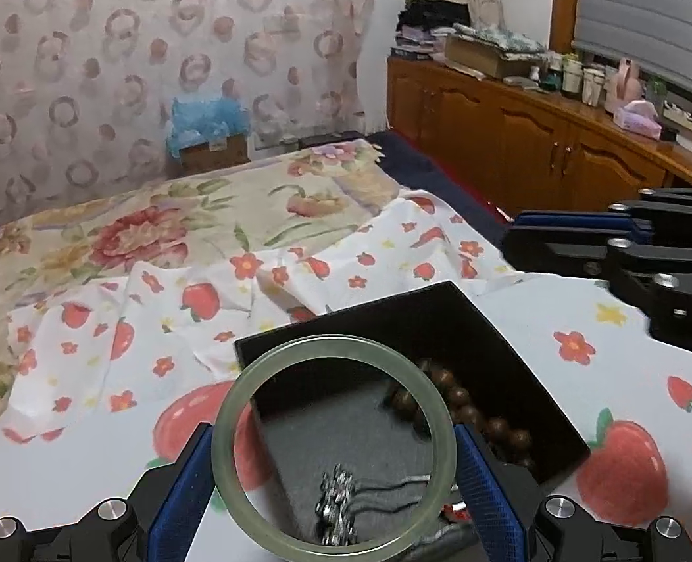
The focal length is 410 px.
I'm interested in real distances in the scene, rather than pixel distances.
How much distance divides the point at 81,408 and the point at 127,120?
5.091 feet

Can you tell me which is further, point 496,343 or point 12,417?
point 12,417

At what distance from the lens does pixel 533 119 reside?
1.313 meters

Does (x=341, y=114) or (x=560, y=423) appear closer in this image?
(x=560, y=423)

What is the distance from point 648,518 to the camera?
158 millimetres

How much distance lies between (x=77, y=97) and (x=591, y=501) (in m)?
2.024

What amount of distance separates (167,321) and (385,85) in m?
1.901

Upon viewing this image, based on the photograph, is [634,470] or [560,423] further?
[634,470]

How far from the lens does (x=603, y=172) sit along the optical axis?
1109 millimetres

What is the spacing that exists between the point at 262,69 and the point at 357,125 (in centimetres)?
56.5

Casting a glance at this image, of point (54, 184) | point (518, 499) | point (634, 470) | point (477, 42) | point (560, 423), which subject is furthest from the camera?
point (54, 184)

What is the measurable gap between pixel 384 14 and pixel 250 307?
1.884 m

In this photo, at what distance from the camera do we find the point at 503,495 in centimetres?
7.8

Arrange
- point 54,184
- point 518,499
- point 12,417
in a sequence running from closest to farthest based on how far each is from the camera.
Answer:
1. point 518,499
2. point 12,417
3. point 54,184

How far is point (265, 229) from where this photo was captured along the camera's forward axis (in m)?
0.947

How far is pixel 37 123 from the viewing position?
52.12 inches

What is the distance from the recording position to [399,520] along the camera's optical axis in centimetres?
17.2

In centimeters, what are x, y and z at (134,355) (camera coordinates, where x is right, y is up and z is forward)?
(-30.6, -10.1, 52.2)

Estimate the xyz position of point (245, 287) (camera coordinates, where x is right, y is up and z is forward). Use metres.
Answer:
(-0.179, -0.010, 0.712)

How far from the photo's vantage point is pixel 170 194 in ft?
3.532

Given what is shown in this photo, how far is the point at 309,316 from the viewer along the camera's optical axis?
63.2cm

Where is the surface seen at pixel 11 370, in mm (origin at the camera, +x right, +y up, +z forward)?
(-618, -145, 545)

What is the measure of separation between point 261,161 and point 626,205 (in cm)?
120.2
